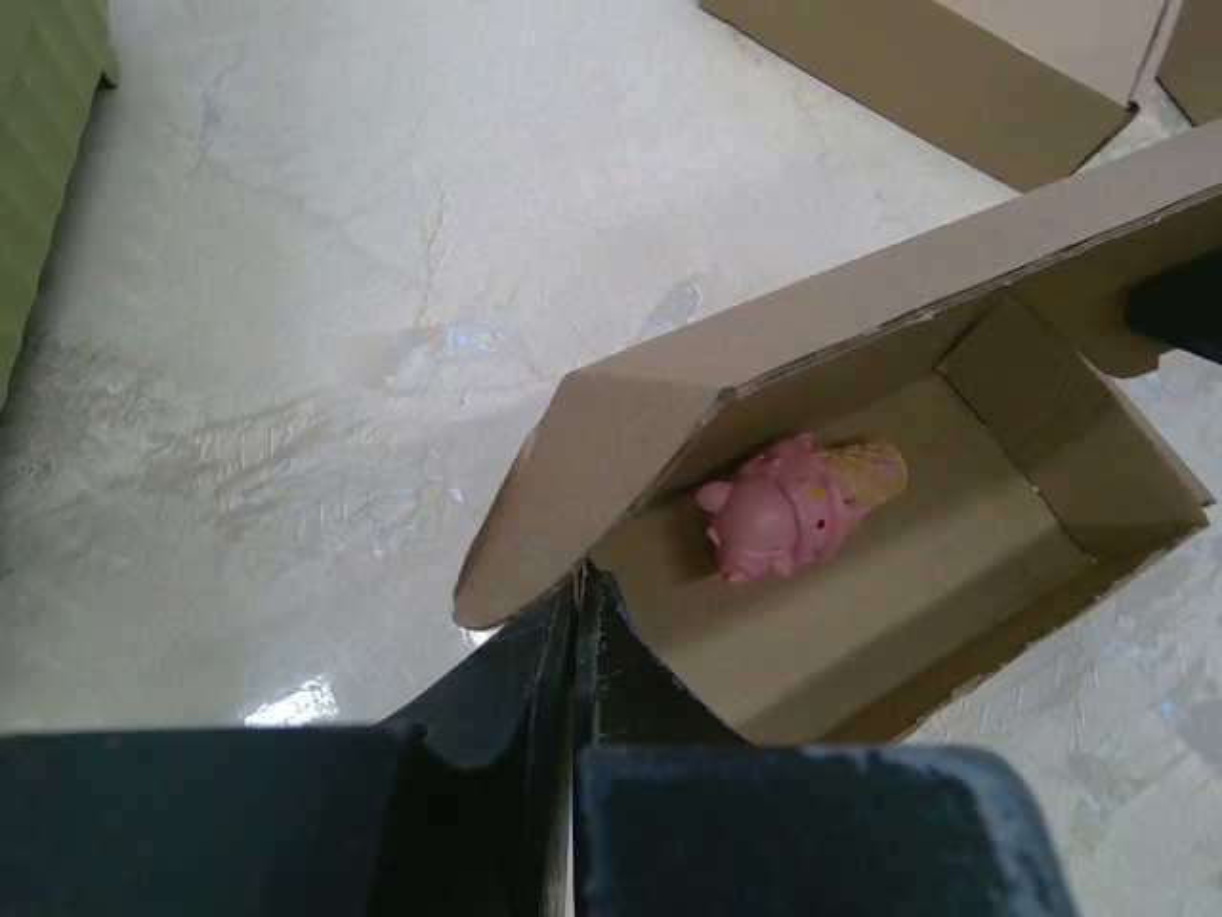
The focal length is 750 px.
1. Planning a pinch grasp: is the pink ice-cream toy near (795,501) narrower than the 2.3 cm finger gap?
No
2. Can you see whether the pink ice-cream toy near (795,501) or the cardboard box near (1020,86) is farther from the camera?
The cardboard box
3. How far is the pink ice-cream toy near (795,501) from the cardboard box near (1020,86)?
20.6 cm
